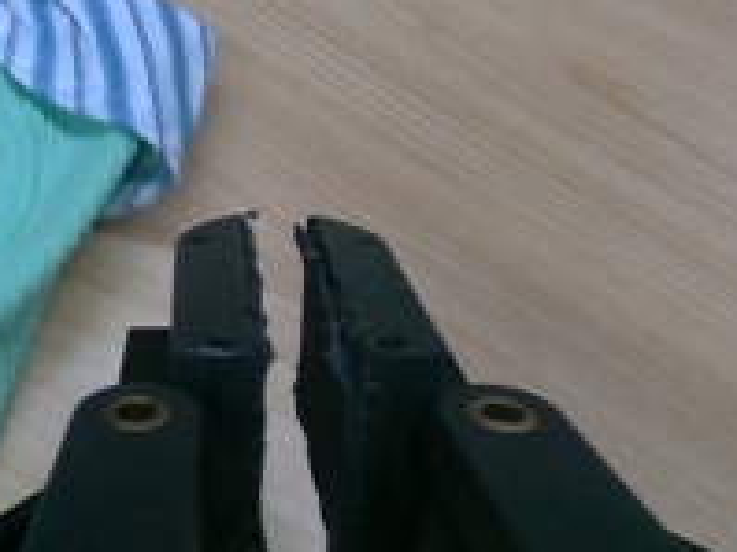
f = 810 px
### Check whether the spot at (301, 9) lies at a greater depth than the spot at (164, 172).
yes

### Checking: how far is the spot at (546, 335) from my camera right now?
roughly 0.18 m

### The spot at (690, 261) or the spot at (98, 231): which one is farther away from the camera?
the spot at (690, 261)

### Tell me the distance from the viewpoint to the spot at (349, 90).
roughly 0.20 m

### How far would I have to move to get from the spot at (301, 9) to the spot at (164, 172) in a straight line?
roughly 0.07 m

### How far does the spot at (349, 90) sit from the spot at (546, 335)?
roughly 0.07 m

